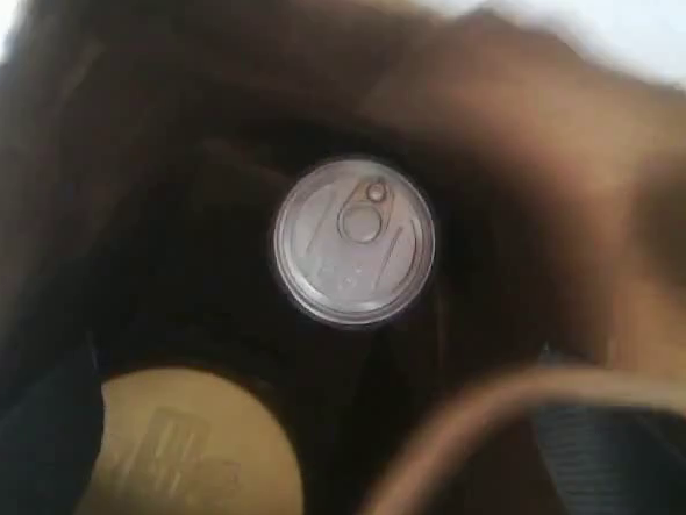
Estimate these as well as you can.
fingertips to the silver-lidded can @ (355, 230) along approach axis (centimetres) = 12
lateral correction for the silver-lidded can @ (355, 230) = right
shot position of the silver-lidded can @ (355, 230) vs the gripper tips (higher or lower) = higher
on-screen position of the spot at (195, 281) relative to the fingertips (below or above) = above
